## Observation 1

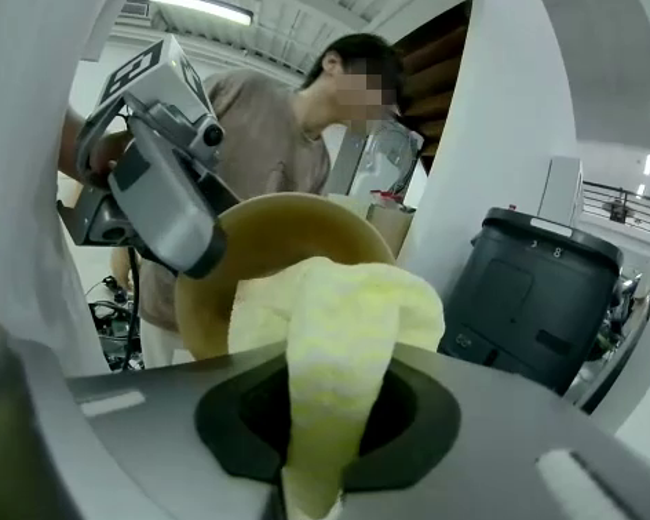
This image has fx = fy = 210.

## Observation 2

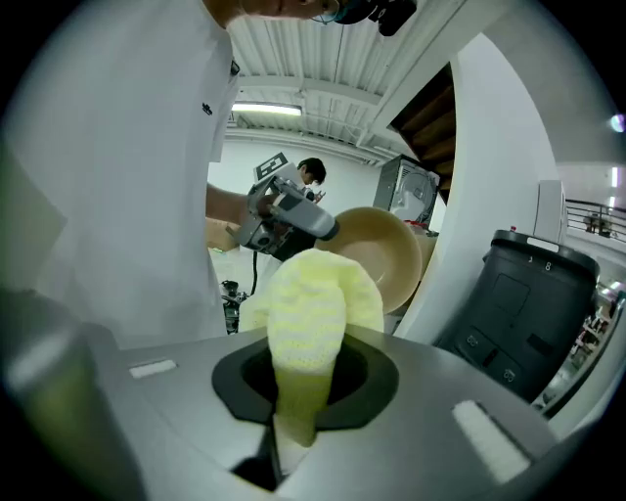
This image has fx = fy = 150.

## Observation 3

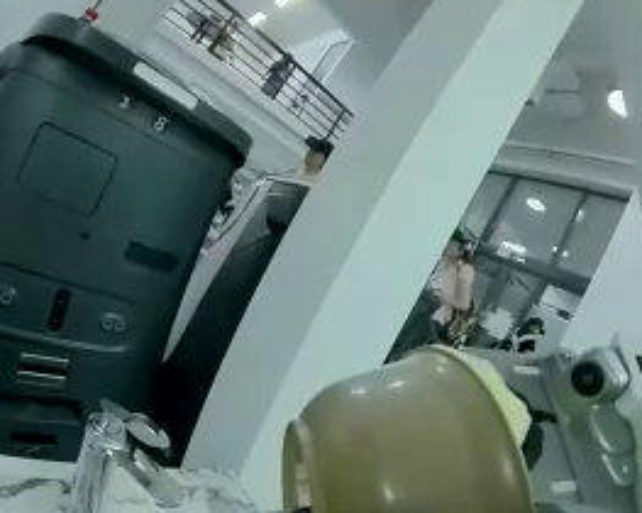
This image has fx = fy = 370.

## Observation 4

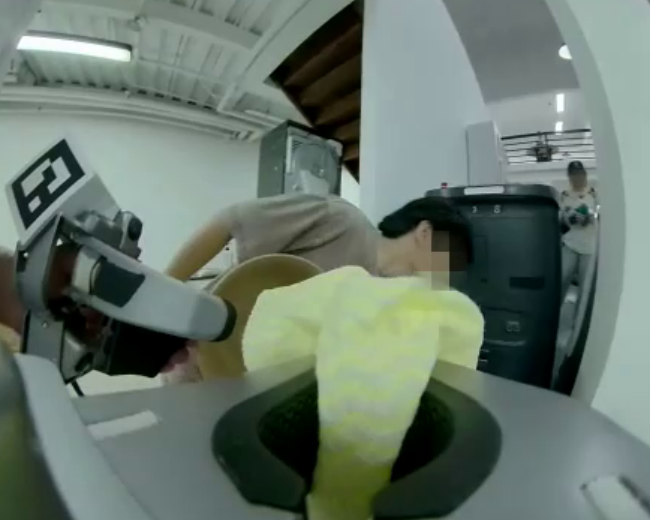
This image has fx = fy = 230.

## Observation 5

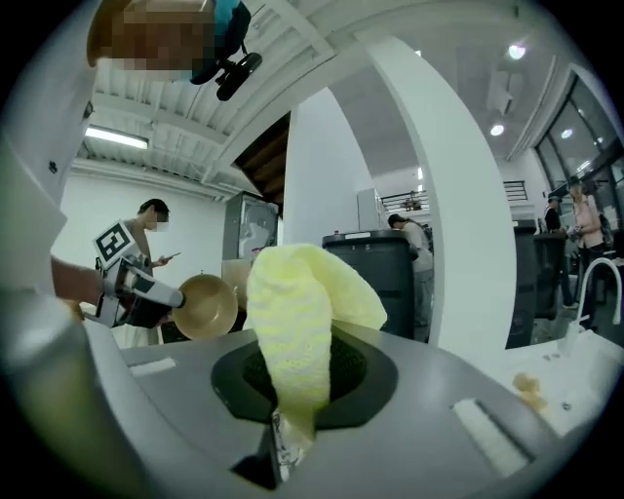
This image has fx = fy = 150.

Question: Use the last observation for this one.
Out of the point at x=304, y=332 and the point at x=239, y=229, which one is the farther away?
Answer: point at x=239, y=229

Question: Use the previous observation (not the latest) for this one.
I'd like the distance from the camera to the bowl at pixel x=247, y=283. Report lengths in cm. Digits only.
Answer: 16.7

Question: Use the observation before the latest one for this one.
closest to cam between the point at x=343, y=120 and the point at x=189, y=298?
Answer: point at x=189, y=298

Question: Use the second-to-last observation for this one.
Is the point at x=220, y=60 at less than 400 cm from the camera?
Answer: Yes.

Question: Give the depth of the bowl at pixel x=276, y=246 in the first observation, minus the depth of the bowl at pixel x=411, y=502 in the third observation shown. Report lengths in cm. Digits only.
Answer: 4.5

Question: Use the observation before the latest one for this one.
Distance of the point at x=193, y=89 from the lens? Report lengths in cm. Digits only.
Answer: 218.8

